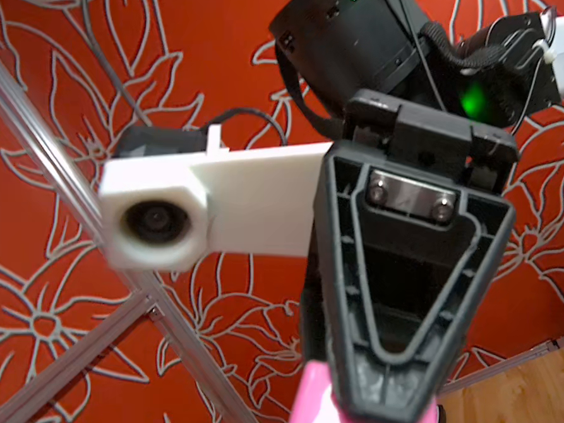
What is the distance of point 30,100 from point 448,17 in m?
0.705

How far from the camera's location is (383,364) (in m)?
0.102

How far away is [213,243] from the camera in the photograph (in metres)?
0.205

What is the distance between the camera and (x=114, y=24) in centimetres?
78.1

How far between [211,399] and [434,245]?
89.1cm

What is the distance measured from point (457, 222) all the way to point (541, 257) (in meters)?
0.664

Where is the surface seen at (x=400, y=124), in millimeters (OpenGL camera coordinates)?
(43, 30, -148)

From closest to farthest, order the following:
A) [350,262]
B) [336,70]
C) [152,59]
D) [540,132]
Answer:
[350,262], [336,70], [540,132], [152,59]

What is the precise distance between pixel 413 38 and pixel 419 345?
0.177 metres

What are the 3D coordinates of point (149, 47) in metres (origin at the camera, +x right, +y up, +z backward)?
(-0.200, 0.247, -0.775)

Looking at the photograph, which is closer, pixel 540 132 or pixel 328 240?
pixel 328 240

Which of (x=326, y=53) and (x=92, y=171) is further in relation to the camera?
(x=92, y=171)

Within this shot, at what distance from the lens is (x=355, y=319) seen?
0.112 meters

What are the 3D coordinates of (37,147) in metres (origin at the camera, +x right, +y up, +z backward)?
(-0.393, 0.099, -0.854)

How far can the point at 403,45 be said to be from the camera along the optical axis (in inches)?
8.89

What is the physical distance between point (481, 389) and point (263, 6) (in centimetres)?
68.7

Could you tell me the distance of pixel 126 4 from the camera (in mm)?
766

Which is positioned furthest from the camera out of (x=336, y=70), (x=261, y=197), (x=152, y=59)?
(x=152, y=59)

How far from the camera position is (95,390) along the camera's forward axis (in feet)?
2.491

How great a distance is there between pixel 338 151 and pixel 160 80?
27.25 inches

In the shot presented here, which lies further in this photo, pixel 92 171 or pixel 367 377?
pixel 92 171

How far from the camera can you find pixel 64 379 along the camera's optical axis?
71.9cm

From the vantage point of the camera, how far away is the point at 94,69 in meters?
0.807
